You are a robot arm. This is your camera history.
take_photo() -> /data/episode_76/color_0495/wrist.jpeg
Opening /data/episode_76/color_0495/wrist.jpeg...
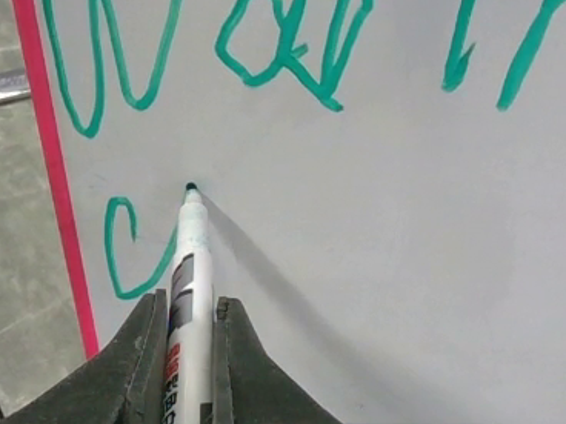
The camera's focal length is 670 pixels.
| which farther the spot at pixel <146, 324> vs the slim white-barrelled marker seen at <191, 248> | The slim white-barrelled marker seen at <191, 248>. |
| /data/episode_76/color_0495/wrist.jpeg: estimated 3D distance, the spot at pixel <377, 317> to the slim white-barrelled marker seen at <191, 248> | 7.3 cm. |
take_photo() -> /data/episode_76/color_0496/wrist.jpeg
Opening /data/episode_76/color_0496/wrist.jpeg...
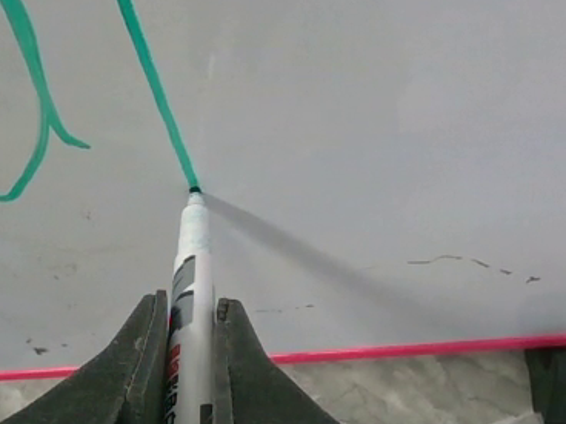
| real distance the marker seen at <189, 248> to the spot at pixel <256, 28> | 5.4 cm. |
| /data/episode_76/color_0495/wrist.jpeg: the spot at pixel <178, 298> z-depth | 13.8 cm. |
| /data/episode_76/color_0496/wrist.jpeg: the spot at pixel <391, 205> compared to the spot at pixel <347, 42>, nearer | The spot at pixel <347, 42>. |
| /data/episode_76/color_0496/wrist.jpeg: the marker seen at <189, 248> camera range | 16.2 cm. |
